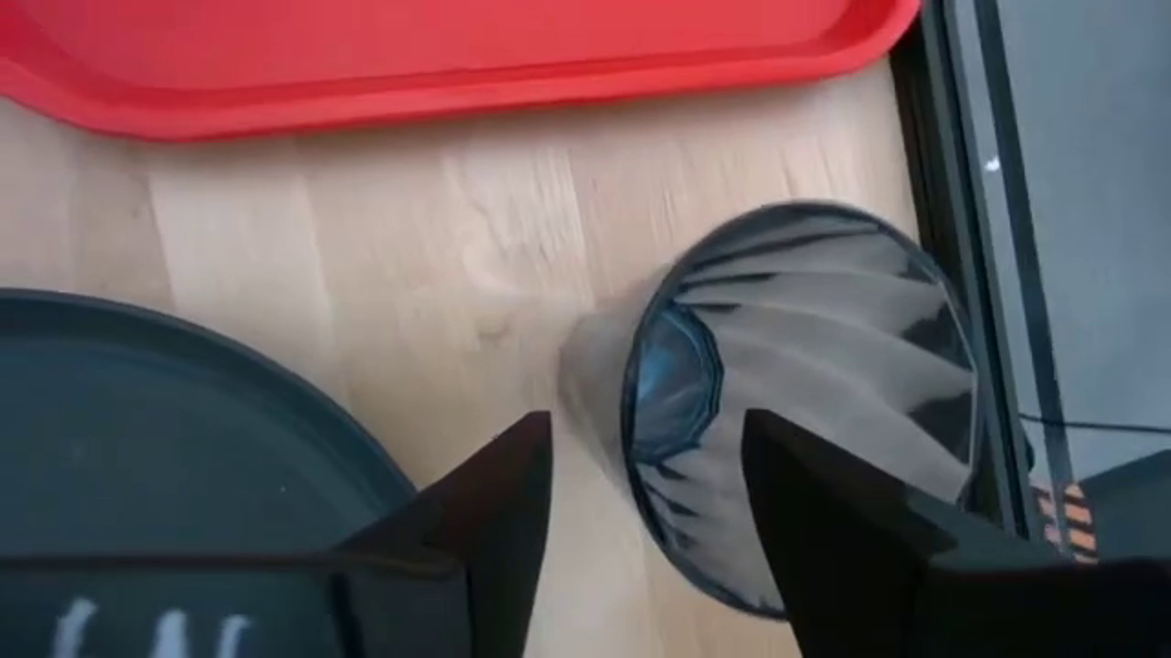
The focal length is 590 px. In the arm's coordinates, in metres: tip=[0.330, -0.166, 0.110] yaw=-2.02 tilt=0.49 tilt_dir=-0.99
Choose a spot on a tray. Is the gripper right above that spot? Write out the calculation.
Tray: at (156, 70)
Where the gripper would land: (540, 397)
Error right in the image ≈ -0.121 m
Error up in the image ≈ 0.101 m
Image right, in the arm's axes = (cos(yaw), sin(yaw)) = (cos(-2.02), sin(-2.02)) = (-0.434, -0.901)
Image up, in the arm's axes = (-sin(yaw), cos(yaw)) = (0.901, -0.434)
Move = error right × image right + error up × image up = -0.121 × (-0.434, -0.901) + 0.101 × (0.901, -0.434) = (0.144, 0.065) m
Target = tip + move = (0.330, -0.166) + (0.144, 0.065) = (0.474, -0.101) m
Length of the move = √(0.144² + 0.065²) = 0.158 m
Lined up (within 0.02 m)? 0.158 ≥ 0.02, so no
